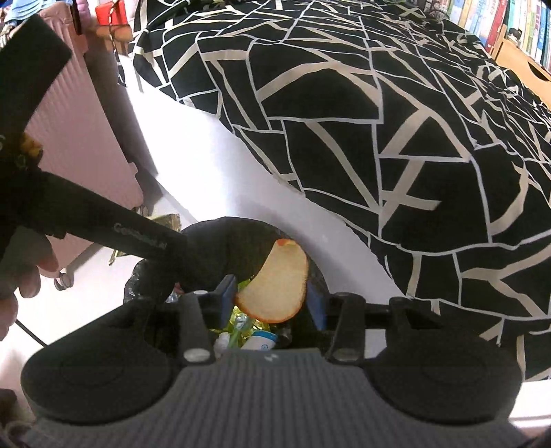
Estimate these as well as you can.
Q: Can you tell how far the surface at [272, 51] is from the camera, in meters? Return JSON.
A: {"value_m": 0.179}
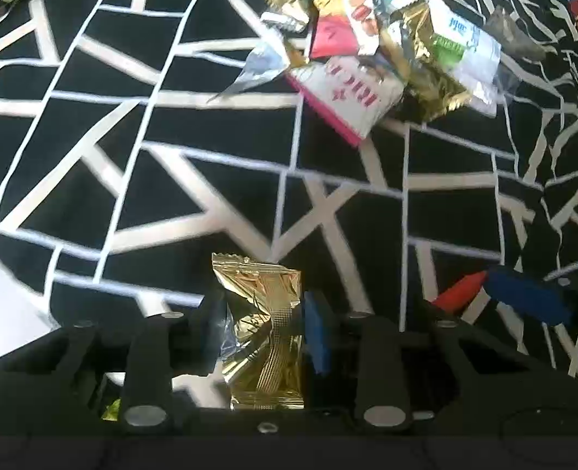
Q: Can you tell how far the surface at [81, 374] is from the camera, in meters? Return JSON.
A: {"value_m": 0.073}
